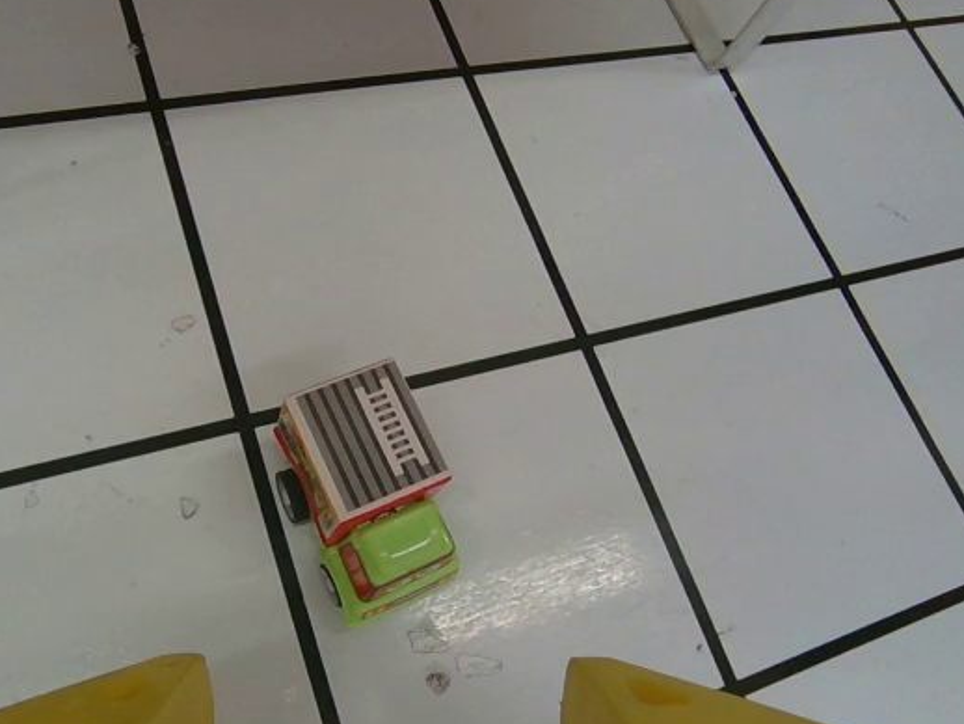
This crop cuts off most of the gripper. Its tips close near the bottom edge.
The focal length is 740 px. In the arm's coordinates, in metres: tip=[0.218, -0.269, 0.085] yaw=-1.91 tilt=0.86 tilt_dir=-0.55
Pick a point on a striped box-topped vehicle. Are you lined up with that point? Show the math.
Striped box-topped vehicle: at (365, 475)
Going straight down, the gripper lands at: (304, 698)
Gap right in the picture ≈ 0.007 m
Gap up in the picture ≈ 0.042 m
Picture right, in the arm's axes = (cos(yaw), sin(yaw)) = (cos(-1.91), sin(-1.91)) = (-0.333, -0.943)
Picture up, in the arm's axes = (-sin(yaw), cos(yaw)) = (0.943, -0.333)
Move = gap right × picture right + gap up × picture up = 0.007 × (-0.333, -0.943) + 0.042 × (0.943, -0.333) = (0.037, -0.021) m
Target = tip + move = (0.218, -0.269) + (0.037, -0.021) = (0.255, -0.290) m
Distance to move = √(0.037² + (-0.021)²) = 0.043 m
Lined up (within 0.02 m)? 0.043 ≥ 0.02, so no
